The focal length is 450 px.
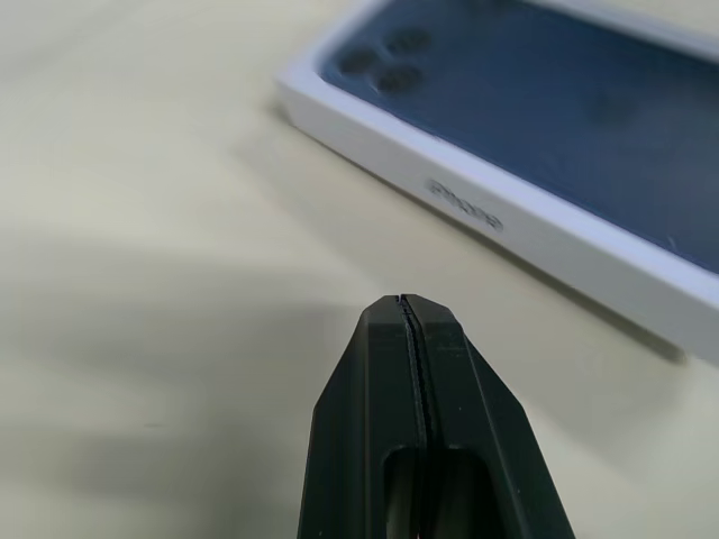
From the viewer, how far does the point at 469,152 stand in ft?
0.43

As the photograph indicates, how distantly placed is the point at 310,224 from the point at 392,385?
0.10 meters

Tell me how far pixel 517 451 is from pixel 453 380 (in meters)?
0.01

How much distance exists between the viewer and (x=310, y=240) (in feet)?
0.50

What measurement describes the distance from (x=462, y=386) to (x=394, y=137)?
9.4 centimetres

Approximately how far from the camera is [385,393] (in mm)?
63

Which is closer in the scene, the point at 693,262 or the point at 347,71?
the point at 693,262

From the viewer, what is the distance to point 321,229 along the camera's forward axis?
15.4 cm

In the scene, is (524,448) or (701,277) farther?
(701,277)

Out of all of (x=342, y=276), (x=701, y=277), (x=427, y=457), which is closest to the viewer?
(x=427, y=457)

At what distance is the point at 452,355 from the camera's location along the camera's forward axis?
6.9 centimetres

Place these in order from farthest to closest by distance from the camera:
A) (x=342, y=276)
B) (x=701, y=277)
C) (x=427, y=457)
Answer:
(x=342, y=276) → (x=701, y=277) → (x=427, y=457)

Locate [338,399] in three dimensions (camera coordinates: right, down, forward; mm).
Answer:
(-3, 19, 67)

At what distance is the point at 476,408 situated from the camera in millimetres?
62

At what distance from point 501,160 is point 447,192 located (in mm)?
19

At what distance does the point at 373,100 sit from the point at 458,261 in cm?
6.0

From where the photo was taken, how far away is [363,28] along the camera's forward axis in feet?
0.52

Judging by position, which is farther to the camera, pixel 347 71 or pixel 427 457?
pixel 347 71

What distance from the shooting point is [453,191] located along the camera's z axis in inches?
5.40

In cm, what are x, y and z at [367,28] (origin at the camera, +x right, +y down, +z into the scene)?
(0.3, -8.7, 15.7)

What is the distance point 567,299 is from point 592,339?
14 millimetres

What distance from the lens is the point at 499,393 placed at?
0.07 metres

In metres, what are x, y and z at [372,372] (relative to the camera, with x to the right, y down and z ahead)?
(0.002, 0.015, 0.066)
